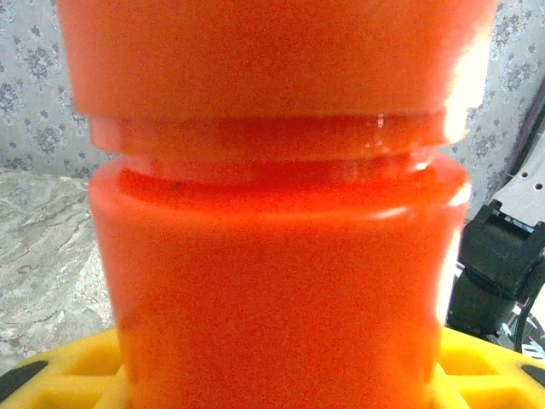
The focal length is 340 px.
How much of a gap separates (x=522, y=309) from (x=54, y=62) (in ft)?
2.39

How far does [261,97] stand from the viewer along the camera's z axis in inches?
1.68

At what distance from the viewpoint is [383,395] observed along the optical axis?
2.18 inches

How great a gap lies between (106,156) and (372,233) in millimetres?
657

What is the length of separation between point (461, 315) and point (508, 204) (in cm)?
13.9

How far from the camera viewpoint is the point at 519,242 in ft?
1.06

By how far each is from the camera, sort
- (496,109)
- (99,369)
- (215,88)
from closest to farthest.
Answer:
(215,88), (99,369), (496,109)

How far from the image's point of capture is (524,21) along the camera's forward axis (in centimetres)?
55.8

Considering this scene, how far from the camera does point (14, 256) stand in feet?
1.20

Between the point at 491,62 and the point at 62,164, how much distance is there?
2.614ft

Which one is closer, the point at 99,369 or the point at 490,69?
the point at 99,369

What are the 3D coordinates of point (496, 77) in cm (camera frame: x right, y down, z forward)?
(39.7, -22.9, 59.5)

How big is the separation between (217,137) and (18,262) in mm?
422

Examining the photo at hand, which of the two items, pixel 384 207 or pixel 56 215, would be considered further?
pixel 56 215

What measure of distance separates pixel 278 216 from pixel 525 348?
49.1 cm

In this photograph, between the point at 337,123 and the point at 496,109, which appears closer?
the point at 337,123

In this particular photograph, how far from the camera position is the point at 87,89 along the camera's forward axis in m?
0.05

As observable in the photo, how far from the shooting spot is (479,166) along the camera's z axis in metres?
0.67

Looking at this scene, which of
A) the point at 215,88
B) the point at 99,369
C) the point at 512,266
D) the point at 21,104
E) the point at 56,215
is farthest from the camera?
the point at 21,104

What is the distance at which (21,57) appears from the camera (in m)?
0.53

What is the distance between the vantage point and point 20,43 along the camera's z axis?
20.51 inches

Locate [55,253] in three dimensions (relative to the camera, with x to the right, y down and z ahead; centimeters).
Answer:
(-25.5, 5.6, 38.2)

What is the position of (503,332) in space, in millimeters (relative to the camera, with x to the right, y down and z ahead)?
(268, 151, 390)
